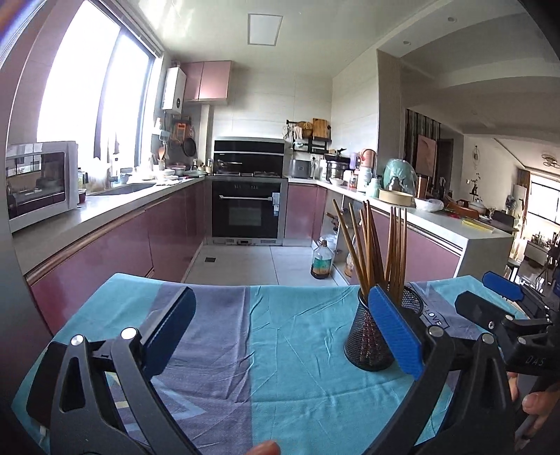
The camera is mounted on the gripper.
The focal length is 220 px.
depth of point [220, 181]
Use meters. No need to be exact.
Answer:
The depth at point [220, 181] is 2.2 meters.
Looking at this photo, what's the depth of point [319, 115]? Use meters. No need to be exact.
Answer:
Looking through the camera, point [319, 115] is about 2.6 meters away.
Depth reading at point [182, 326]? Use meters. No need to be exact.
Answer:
The range from the camera to point [182, 326] is 0.1 meters.
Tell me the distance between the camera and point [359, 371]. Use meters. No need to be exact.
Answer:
The range from the camera to point [359, 371] is 0.2 meters.
